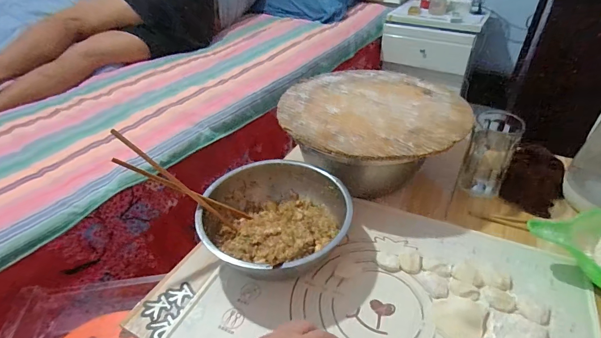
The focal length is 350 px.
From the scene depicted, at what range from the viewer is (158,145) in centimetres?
89.6

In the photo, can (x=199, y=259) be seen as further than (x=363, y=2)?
No

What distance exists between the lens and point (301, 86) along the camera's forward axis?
29.95 inches

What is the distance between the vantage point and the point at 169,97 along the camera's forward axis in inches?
42.98

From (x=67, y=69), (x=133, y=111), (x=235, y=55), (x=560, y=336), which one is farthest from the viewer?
(x=235, y=55)

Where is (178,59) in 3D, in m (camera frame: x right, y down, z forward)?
(-0.492, -0.442, 1.409)

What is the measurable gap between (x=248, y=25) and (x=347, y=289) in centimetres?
154.4

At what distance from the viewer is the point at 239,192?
606 millimetres

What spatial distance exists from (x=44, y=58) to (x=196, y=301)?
1111 mm

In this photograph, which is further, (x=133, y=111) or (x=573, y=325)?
(x=133, y=111)

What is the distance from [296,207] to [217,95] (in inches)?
24.84

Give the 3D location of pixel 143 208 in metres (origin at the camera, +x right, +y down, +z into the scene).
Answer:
(-0.386, 0.096, 0.859)

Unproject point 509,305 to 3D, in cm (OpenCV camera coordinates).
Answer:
(28.0, 18.3, 47.0)

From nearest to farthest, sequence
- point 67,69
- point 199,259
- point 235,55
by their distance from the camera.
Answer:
point 199,259 < point 67,69 < point 235,55

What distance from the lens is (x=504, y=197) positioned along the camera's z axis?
25.87 inches

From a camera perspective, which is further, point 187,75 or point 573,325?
point 187,75

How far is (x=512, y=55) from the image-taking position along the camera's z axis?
6.189 feet

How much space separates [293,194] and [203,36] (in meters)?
1.229

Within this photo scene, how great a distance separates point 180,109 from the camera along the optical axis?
3.360 feet

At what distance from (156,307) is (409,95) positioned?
57.9 cm

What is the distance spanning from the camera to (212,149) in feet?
3.193

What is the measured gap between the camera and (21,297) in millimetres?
663

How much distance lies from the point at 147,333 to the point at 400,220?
418mm
